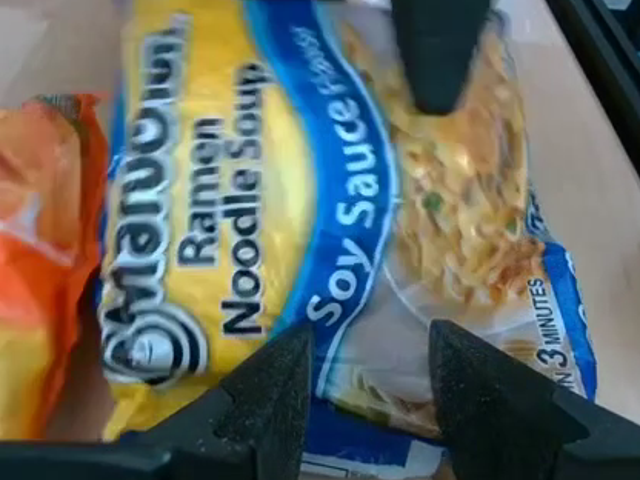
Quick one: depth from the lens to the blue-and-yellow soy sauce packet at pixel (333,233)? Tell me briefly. Around 10.3 centimetres.
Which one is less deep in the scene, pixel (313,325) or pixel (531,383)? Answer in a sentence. It looks like pixel (531,383) is nearer.
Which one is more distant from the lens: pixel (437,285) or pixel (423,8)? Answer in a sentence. The more distant is pixel (437,285).
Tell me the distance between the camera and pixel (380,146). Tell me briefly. 10.5 centimetres from the camera.
